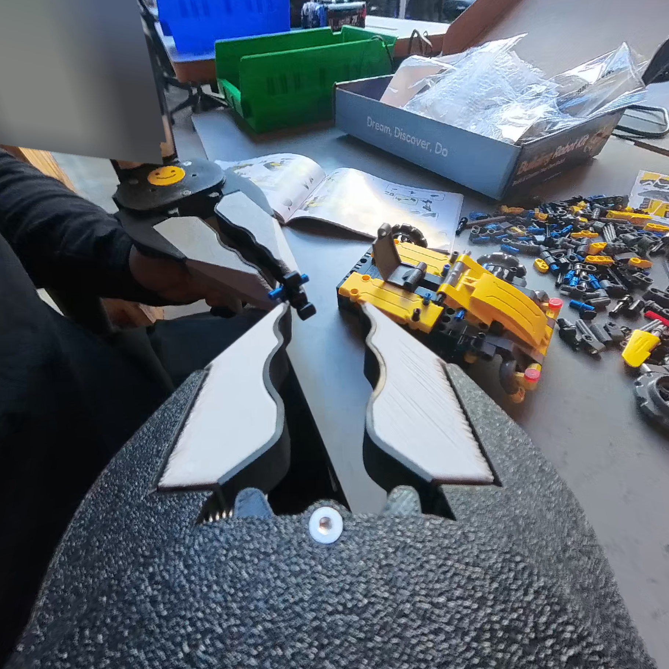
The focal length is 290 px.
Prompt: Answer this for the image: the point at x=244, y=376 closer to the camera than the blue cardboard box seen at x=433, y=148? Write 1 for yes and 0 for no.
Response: 1

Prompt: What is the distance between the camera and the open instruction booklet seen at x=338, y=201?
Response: I'd say 34.3 centimetres.

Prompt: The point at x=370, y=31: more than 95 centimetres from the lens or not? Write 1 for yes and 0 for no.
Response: 0

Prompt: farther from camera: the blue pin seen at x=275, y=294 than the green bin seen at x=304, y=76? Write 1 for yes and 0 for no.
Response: 0

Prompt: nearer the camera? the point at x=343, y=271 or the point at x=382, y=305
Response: Looks like the point at x=382, y=305.

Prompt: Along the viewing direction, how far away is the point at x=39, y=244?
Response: I'd estimate 27.6 centimetres.

